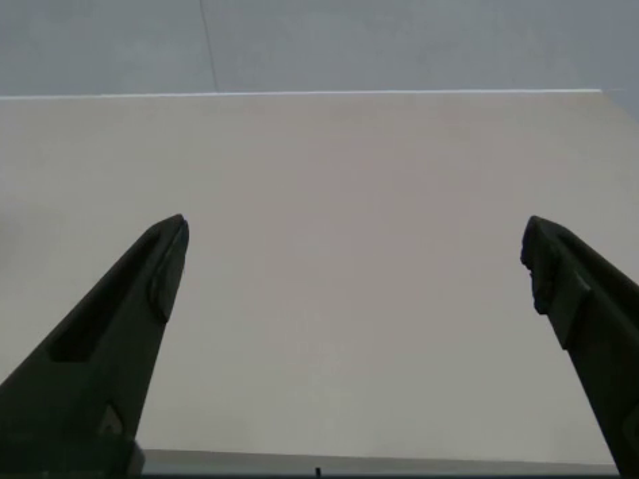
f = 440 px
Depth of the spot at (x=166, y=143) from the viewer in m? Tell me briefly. It's about 0.498 meters away.
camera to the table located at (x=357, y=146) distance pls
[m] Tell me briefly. I'd say 0.486 meters.
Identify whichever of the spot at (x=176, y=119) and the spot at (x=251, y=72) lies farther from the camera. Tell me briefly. The spot at (x=251, y=72) is the more distant one.
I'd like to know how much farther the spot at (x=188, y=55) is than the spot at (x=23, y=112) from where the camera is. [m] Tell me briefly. That's about 0.137 meters.
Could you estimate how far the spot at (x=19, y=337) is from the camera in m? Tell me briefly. It's about 0.320 meters away.
